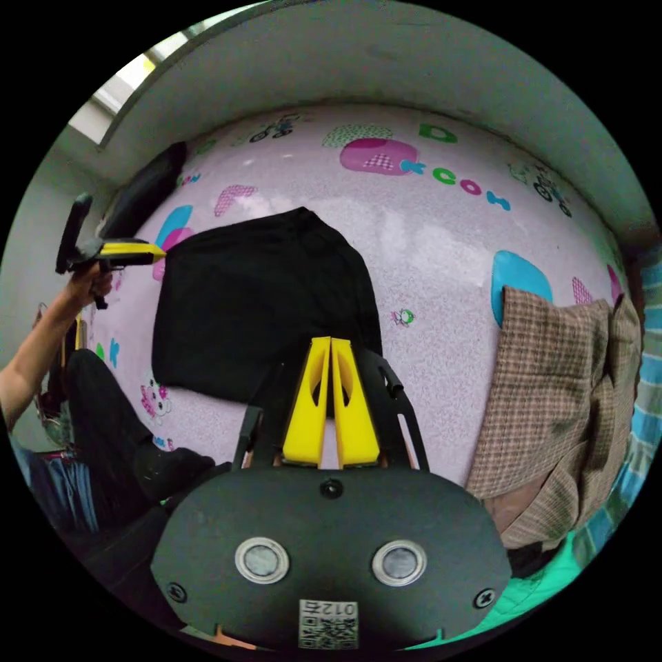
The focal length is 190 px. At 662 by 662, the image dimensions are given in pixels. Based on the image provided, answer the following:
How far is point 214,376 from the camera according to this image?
0.232m

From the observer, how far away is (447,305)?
0.196m

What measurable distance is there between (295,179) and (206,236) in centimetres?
17.5

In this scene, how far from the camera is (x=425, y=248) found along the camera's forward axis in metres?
0.207

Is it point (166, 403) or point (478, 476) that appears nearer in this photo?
point (478, 476)

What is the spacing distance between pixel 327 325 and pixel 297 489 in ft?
0.579

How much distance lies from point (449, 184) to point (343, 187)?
16.9 centimetres

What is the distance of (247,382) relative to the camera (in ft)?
0.732

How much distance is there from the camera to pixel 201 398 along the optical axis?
0.799 feet

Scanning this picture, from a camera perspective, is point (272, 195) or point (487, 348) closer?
point (487, 348)

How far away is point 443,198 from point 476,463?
353mm

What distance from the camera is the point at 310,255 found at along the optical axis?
0.734ft

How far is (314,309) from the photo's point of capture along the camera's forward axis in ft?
0.701

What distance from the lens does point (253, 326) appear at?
0.742 ft

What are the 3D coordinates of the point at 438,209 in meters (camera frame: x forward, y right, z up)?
(0.208, 0.151, 0.177)

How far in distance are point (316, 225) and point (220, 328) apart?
18.7 cm

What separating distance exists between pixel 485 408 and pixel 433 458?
8.6 cm

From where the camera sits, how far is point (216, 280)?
0.242 m

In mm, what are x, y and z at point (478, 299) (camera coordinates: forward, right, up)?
(189, 177, 45)

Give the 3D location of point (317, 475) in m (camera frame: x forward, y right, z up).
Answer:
(0.047, -0.004, -0.039)

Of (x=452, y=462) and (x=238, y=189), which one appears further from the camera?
(x=238, y=189)
